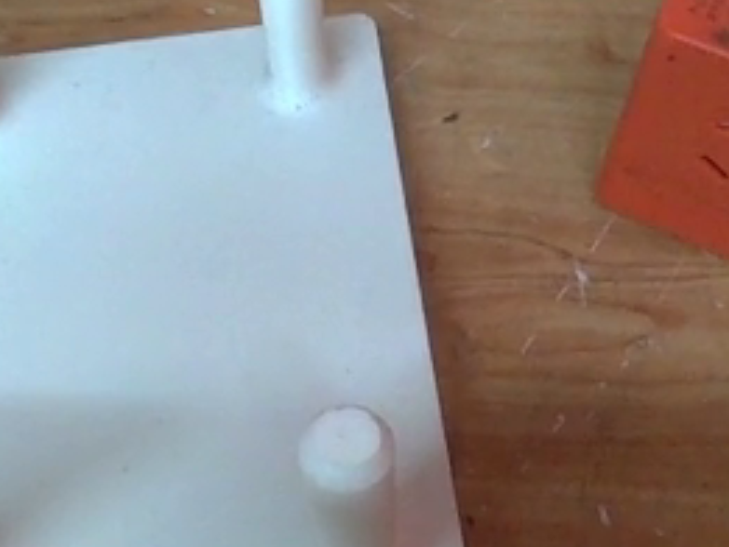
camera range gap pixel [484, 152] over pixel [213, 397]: 2.0 inches
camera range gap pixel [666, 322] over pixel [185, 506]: 1.4 inches
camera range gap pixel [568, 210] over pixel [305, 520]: 2.2 inches
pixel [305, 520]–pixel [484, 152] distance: 4.3 inches
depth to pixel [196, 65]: 10.5 inches
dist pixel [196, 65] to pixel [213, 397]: 3.5 inches
